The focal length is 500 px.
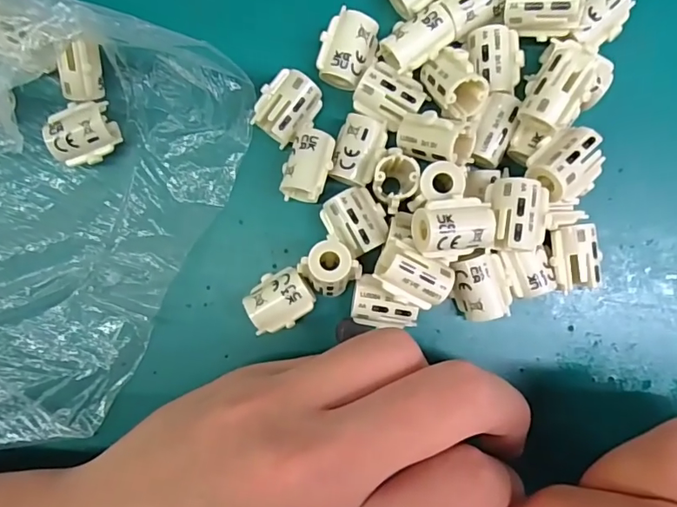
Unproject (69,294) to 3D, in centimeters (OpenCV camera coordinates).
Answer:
(-9.7, 1.5, 17.4)

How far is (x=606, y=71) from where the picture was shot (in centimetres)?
16.6

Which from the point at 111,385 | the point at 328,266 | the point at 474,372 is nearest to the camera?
the point at 474,372

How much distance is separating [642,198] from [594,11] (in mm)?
64

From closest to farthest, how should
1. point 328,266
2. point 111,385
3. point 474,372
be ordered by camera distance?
point 474,372
point 328,266
point 111,385

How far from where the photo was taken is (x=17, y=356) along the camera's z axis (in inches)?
6.95

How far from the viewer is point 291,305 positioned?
0.543 ft

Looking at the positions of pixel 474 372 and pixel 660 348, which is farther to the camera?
pixel 660 348

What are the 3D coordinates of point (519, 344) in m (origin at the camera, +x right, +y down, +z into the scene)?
(0.064, 0.032, 0.181)

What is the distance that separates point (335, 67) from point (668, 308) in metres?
0.142

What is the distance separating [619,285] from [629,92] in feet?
0.218

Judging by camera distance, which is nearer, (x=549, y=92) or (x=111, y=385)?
(x=549, y=92)

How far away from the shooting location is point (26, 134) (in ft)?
0.573

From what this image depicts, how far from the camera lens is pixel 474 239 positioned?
0.505 feet

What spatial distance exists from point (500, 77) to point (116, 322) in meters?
0.155

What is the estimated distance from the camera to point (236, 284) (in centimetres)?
18.0

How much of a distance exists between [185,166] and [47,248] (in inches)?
2.25

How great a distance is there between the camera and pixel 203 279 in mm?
178

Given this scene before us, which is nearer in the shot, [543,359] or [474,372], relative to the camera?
[474,372]

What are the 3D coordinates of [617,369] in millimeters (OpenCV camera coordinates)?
(97, 41, 181)

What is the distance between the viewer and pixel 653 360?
18.1cm

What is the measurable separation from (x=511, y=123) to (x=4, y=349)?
19.4cm

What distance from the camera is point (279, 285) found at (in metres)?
0.167
